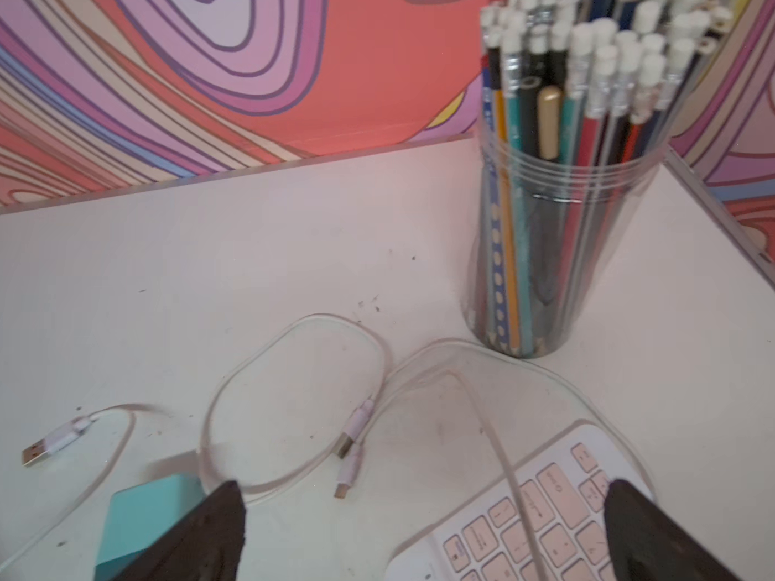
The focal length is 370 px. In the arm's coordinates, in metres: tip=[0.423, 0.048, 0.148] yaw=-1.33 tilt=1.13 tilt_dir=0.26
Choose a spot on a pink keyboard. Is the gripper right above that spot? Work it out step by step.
Pink keyboard: at (462, 574)
Where the gripper would land: (437, 552)
Error right in the picture ≈ 0.013 m
Error up in the picture ≈ -0.009 m
Picture right, in the arm's axes = (cos(yaw), sin(yaw)) = (cos(-1.33), sin(-1.33)) = (0.238, -0.971)
Picture up, in the arm's axes = (-sin(yaw), cos(yaw)) = (0.971, 0.238)
Move = error right × picture right + error up × picture up = 0.013 × (0.238, -0.971) + (-0.009) × (0.971, 0.238) = (-0.006, -0.015) m
Target = tip + move = (0.423, 0.048) + (-0.006, -0.015) = (0.417, 0.033) m
Length of the move = √((-0.006)² + (-0.015)²) = 0.016 m
Lined up (within 0.02 m)? 0.016 < 0.02, so yes
